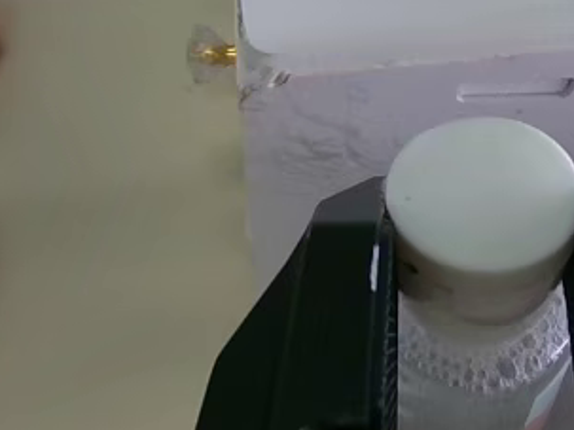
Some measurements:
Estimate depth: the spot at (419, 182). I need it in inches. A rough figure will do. 3 in
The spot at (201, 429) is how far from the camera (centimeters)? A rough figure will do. 7 cm
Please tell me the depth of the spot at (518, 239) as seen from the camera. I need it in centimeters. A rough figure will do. 8 cm
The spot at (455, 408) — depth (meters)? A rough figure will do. 0.11 m
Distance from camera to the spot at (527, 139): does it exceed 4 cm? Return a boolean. True
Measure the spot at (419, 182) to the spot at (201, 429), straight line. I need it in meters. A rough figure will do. 0.04 m
